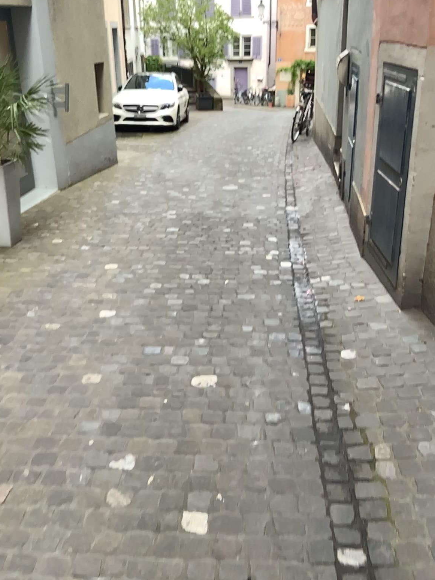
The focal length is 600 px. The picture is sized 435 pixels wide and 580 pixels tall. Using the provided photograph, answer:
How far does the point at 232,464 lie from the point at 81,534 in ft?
2.06

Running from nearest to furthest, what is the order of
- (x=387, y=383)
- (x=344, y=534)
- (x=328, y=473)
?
(x=344, y=534) → (x=328, y=473) → (x=387, y=383)

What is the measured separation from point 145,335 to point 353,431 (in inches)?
53.0

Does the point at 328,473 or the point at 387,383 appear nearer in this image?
the point at 328,473

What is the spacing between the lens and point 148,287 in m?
4.08

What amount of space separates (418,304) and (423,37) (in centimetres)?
148

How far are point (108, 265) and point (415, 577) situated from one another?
10.4ft

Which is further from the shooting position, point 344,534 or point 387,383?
point 387,383

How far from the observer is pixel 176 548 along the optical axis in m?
1.95

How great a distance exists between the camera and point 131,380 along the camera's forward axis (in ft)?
9.66

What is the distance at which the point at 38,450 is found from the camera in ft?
7.89

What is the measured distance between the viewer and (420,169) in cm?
326

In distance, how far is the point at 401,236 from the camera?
3.46 m

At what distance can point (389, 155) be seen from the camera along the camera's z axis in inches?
146

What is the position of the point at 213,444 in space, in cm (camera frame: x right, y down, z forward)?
(-2, 63, 246)

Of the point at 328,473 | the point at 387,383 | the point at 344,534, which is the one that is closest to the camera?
the point at 344,534

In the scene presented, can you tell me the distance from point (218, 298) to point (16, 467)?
1.89m

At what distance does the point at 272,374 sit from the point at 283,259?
173cm

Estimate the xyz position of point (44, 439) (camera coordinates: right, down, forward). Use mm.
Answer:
(-710, 612, 2474)

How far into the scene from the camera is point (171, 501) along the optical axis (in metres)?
2.16

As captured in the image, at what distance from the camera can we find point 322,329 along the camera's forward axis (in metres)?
3.45

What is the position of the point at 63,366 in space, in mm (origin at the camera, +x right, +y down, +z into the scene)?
(-781, 388, 3057)
